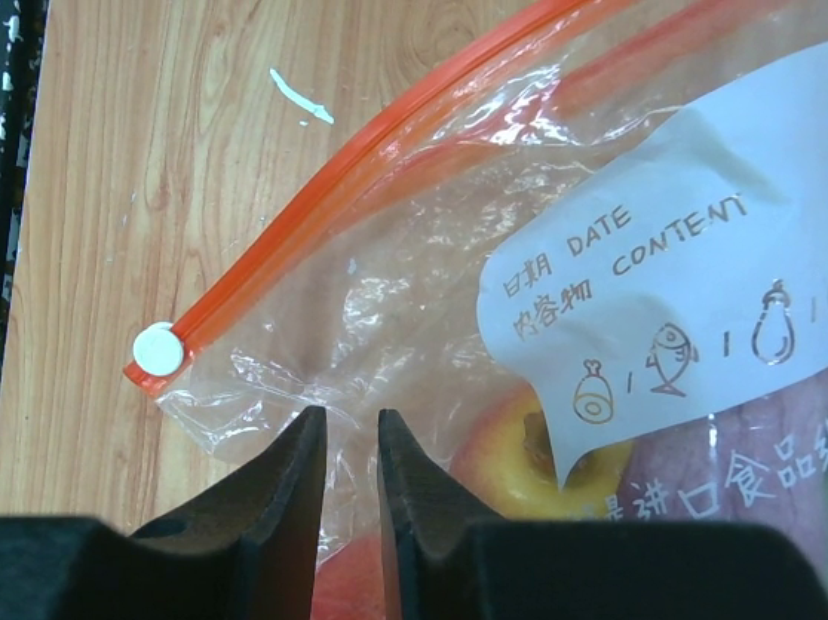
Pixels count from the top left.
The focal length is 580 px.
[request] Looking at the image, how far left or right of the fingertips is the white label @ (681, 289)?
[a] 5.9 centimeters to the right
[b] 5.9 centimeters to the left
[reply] [a]
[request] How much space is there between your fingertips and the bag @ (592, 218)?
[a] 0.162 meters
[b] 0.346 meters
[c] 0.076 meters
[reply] [c]
